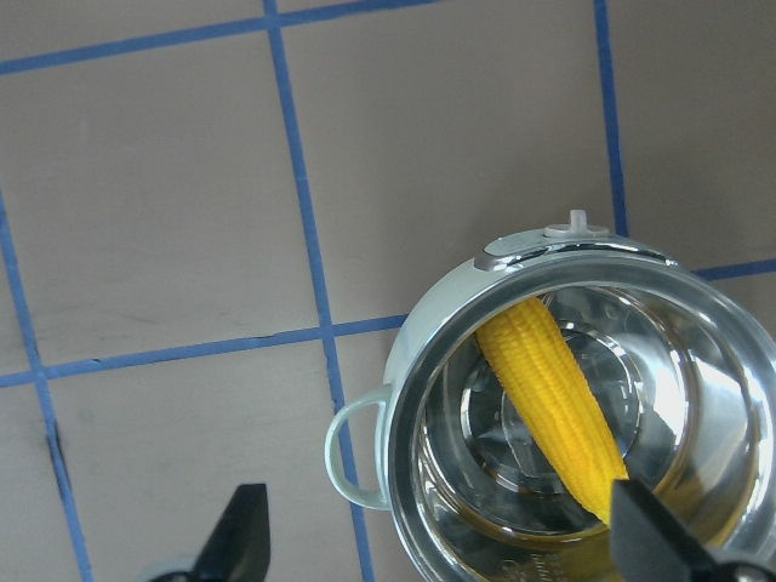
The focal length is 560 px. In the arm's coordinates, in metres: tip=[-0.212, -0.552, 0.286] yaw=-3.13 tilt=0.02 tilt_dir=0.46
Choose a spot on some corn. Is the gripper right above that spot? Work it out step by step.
Corn: pixel (529, 357)
Going straight down, the gripper lands at: (419, 363)
Offset right in the image ≈ 0.071 m
Offset up in the image ≈ -0.006 m
Image right, in the arm's axes = (cos(yaw), sin(yaw)) = (cos(-3.13), sin(-3.13)) = (-1.000, -0.012)
Image up, in the arm's axes = (-sin(yaw), cos(yaw)) = (0.012, -1.000)
Move = offset right × image right + offset up × image up = 0.071 × (-1.000, -0.012) + (-0.006) × (0.012, -1.000) = (-0.071, 0.005) m
Goal = tip + move = (-0.212, -0.552) + (-0.071, 0.005) = (-0.283, -0.547) m
Length of the move = √((-0.071)² + 0.005²) = 0.071 m
Lined up (within 0.02 m)? 0.071 ≥ 0.02, so no
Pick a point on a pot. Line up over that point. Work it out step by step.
Pot: pixel (677, 363)
Going straight down, the gripper lands at: (419, 363)
Offset right in the image ≈ 0.183 m
Offset up in the image ≈ -0.020 m
Image right, in the arm's axes = (cos(yaw), sin(yaw)) = (cos(-3.13), sin(-3.13)) = (-1.000, -0.012)
Image up, in the arm's axes = (-sin(yaw), cos(yaw)) = (0.012, -1.000)
Move = offset right × image right + offset up × image up = 0.183 × (-1.000, -0.012) + (-0.020) × (0.012, -1.000) = (-0.183, 0.018) m
Goal = tip + move = (-0.212, -0.552) + (-0.183, 0.018) = (-0.395, -0.534) m
Length of the move = √((-0.183)² + 0.018²) = 0.184 m
Lined up before the move (within 0.02 m)? 0.184 ≥ 0.02, so no
